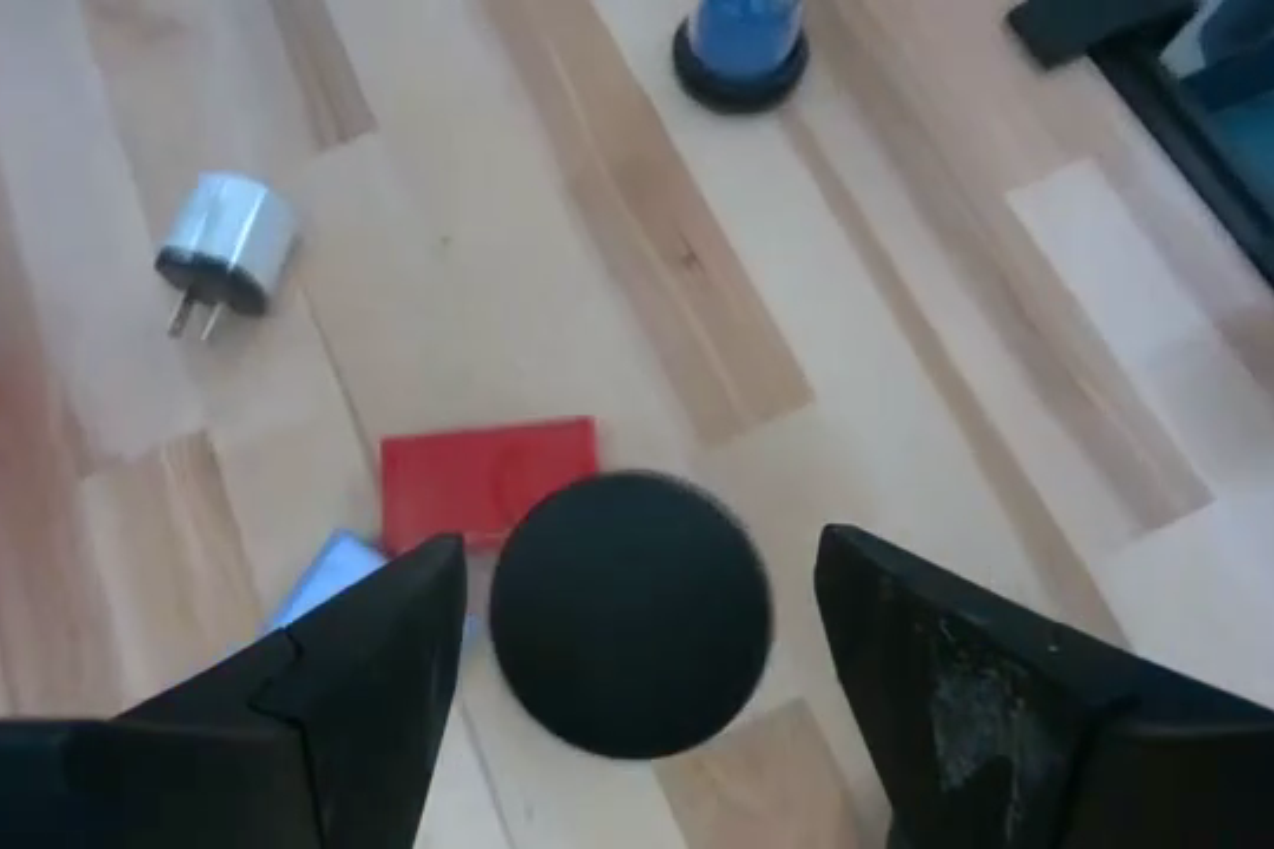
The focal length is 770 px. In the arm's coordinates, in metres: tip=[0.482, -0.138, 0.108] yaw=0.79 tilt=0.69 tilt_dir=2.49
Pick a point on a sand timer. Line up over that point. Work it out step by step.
Sand timer: pixel (631, 616)
Going straight down, the gripper lands at: (653, 579)
Offset right in the picture ≈ -0.004 m
Offset up in the picture ≈ -0.006 m
Picture right, in the arm's axes = (cos(yaw), sin(yaw)) = (cos(0.79), sin(0.79)) = (0.704, 0.710)
Picture up, in the arm's axes = (-sin(yaw), cos(yaw)) = (-0.710, 0.704)
Move = offset right × picture right + offset up × picture up = -0.004 × (0.704, 0.710) + (-0.006) × (-0.710, 0.704) = (0.001, -0.007) m
New position = tip + move = (0.482, -0.138) + (0.001, -0.007) = (0.483, -0.145) m
Length of the move = √(0.001² + (-0.007)²) = 0.007 m
Already lined up (within 0.02 m)? 0.007 < 0.02, so yes
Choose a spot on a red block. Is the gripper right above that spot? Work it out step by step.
Red block: pixel (489, 482)
Going straight down, the gripper lands at: (653, 579)
Offset right in the picture ≈ -0.046 m
Offset up in the picture ≈ 0.038 m
Picture right, in the arm's axes = (cos(yaw), sin(yaw)) = (cos(0.79), sin(0.79)) = (0.704, 0.710)
Picture up, in the arm's axes = (-sin(yaw), cos(yaw)) = (-0.710, 0.704)
Move = offset right × picture right + offset up × picture up = -0.046 × (0.704, 0.710) + 0.038 × (-0.710, 0.704) = (-0.059, -0.006) m
New position = tip + move = (0.482, -0.138) + (-0.059, -0.006) = (0.423, -0.144) m
Length of the move = √((-0.059)² + (-0.006)²) = 0.059 m
Lined up (within 0.02 m)? 0.059 ≥ 0.02, so no
